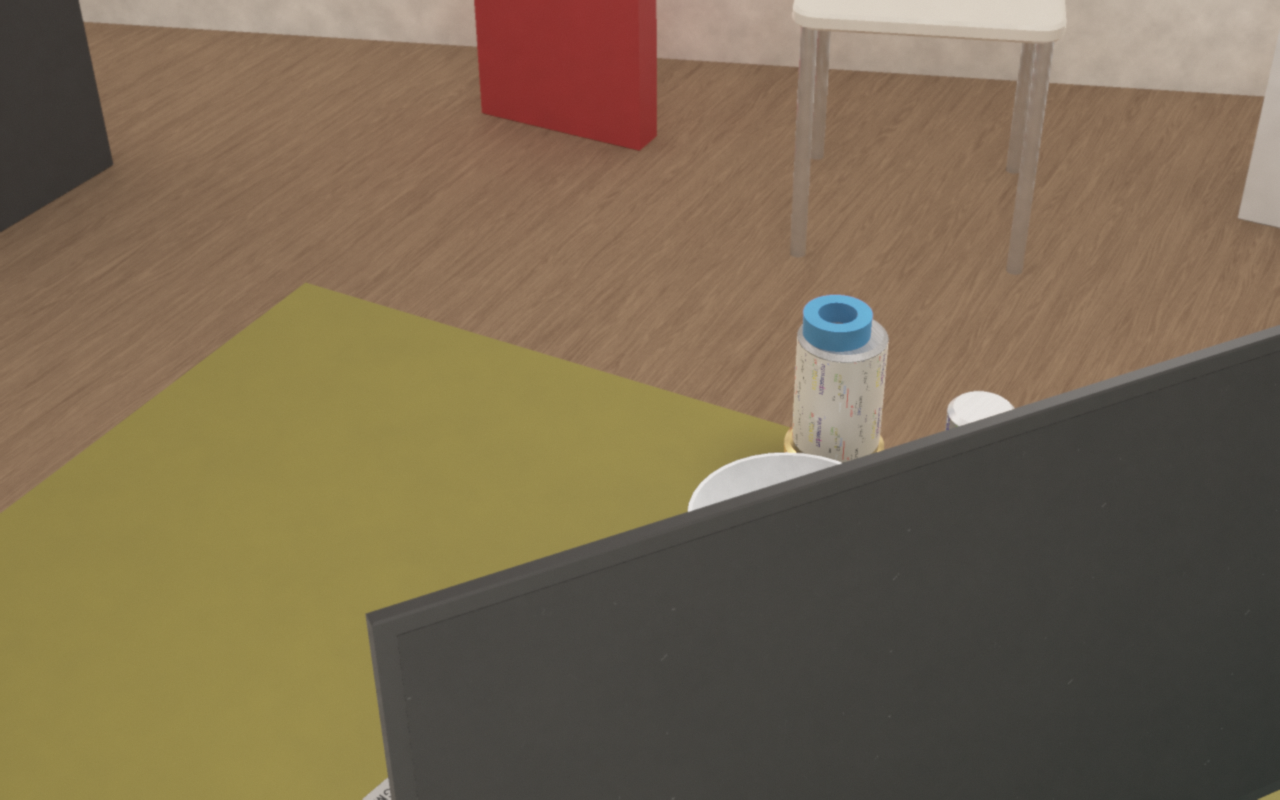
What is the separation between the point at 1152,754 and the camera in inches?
36.83

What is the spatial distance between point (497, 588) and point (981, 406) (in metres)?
0.740

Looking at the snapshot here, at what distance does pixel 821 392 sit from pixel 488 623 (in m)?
0.756

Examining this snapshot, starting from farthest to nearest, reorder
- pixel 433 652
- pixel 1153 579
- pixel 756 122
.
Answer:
1. pixel 756 122
2. pixel 1153 579
3. pixel 433 652

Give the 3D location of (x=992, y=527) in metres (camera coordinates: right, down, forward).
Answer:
(0.159, 0.058, 0.766)

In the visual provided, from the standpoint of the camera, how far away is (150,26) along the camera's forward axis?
389.0 cm

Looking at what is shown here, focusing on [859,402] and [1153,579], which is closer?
[1153,579]

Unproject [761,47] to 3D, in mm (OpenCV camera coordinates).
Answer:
(262, -761, 3666)

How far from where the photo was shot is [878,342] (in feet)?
4.499

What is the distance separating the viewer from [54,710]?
1.246m

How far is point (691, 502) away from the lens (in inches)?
52.96

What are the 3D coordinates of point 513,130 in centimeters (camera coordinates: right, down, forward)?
(-25.6, -54.6, 344.0)

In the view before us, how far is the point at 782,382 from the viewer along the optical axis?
270.3cm

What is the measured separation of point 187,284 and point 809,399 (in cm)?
183.8

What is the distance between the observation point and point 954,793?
86.8cm

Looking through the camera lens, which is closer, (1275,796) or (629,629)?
(629,629)

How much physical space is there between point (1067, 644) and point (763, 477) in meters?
0.571

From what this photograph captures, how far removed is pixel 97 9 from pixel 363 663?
3.013 meters

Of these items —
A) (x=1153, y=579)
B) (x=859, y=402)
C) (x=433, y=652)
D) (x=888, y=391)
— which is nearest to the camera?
(x=433, y=652)

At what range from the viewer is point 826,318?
139.2 centimetres

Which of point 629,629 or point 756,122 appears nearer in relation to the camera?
point 629,629

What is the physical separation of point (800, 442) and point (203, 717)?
0.528m

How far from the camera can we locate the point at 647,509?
4.691 ft
